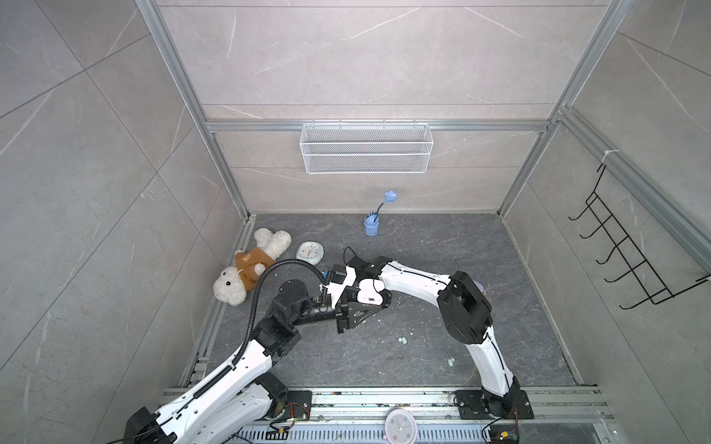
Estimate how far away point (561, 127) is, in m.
0.92
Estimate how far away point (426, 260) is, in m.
1.07
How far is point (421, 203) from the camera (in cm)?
121.7
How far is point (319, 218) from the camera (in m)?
1.22
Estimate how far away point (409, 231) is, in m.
1.17
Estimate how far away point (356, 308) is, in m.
0.58
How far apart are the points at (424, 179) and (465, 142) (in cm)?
20.8
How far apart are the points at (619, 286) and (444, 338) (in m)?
0.49
